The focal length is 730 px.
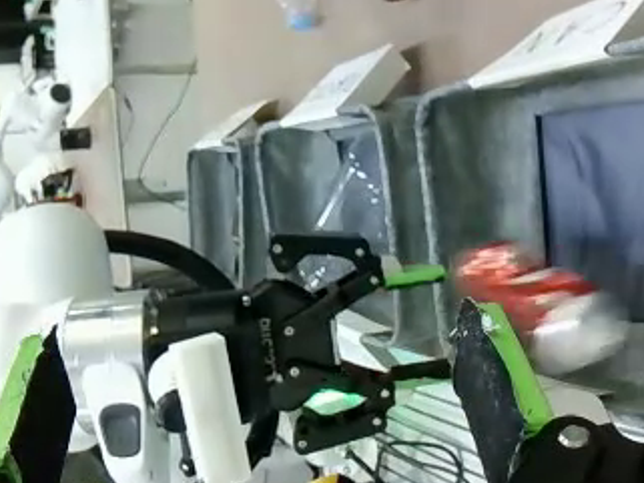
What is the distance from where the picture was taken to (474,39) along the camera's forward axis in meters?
0.634

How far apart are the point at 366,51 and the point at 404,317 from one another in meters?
0.325

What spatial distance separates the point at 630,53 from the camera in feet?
1.233

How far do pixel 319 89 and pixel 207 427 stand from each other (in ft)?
1.609

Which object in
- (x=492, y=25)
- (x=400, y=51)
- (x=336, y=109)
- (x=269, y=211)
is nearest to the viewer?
(x=492, y=25)

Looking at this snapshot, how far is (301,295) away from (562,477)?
333 mm

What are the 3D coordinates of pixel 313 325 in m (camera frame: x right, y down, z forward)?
(-0.004, 0.049, 0.425)

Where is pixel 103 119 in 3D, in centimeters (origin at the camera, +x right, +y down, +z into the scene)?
(-68.4, -38.0, 219.8)

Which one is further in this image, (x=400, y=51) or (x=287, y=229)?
(x=287, y=229)

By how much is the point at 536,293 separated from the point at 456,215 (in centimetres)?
14.6

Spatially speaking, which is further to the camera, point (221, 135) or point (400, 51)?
point (221, 135)

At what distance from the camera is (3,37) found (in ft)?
18.738

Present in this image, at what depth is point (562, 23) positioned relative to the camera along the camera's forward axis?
47.8 centimetres

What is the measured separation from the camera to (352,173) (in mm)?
857

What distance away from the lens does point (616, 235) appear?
51.6 cm

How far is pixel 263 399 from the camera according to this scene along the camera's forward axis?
0.419 metres

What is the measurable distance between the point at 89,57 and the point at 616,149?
2.117 meters

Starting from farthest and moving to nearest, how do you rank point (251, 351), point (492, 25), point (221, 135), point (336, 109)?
point (221, 135)
point (336, 109)
point (492, 25)
point (251, 351)

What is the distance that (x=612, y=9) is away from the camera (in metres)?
0.423

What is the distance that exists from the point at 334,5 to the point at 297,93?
15.5 centimetres

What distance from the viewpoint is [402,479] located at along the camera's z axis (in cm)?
108.0

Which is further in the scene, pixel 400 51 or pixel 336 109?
pixel 400 51

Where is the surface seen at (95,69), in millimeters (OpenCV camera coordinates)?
(-728, -553, 2231)
